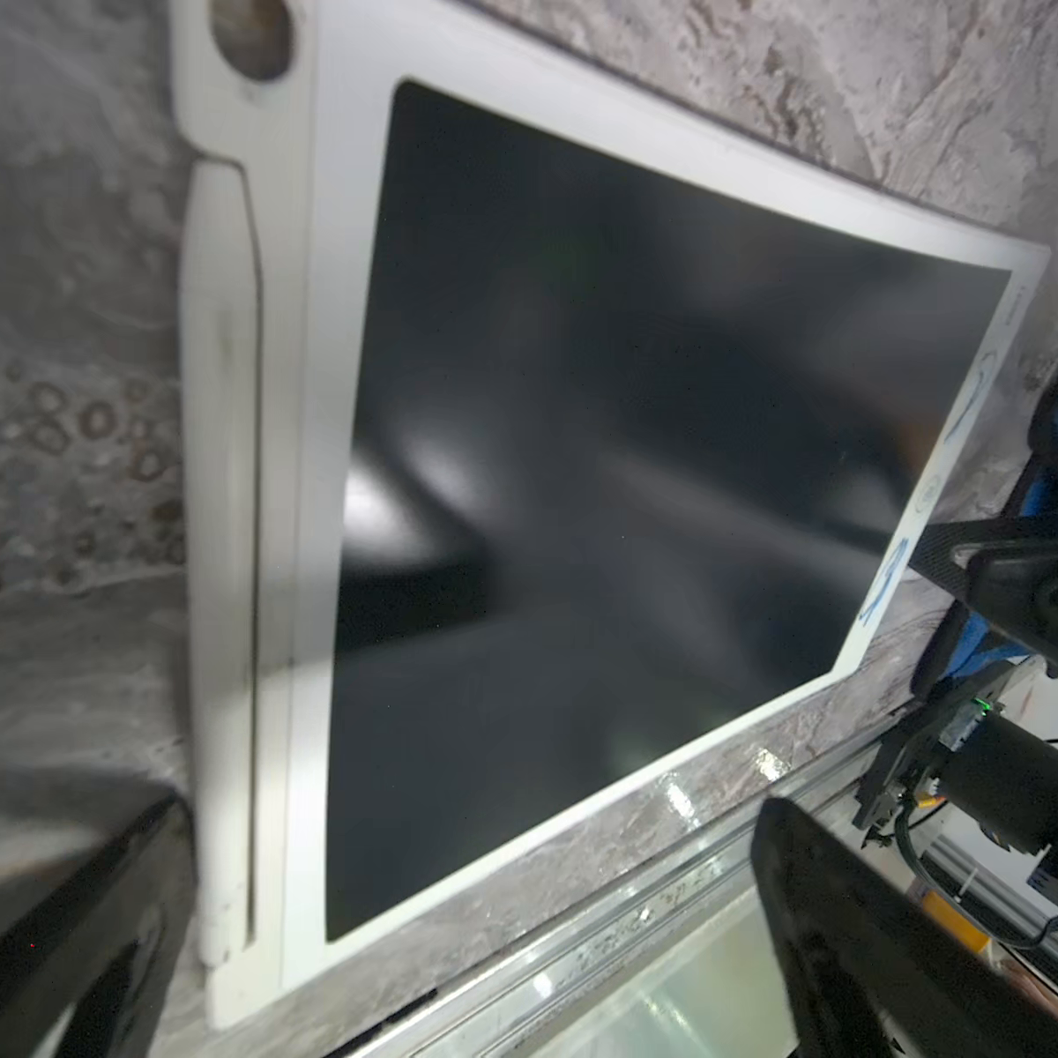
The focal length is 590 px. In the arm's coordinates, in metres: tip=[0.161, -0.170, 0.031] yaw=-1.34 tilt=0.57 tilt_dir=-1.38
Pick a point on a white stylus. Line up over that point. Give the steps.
White stylus: pixel (223, 548)
Spot straight below the gripper: (408, 734)
Error right in the image ≈ -0.024 m
Error up in the image ≈ 0.048 m
Image right, in the arm's axes = (cos(yaw), sin(yaw)) = (cos(-1.34), sin(-1.34)) = (0.229, -0.973)
Image up, in the arm's axes = (-sin(yaw), cos(yaw)) = (0.973, 0.229)
Move = error right · image right + error up · image up = -0.024 · (0.229, -0.973) + 0.048 · (0.973, 0.229) = (0.041, 0.034) m
Target = tip + move = (0.161, -0.170) + (0.041, 0.034) = (0.202, -0.136) m
Length of the move = √(0.041² + 0.034²) = 0.053 m
Lined up before the move (within 0.02 m)? 0.053 ≥ 0.02, so no
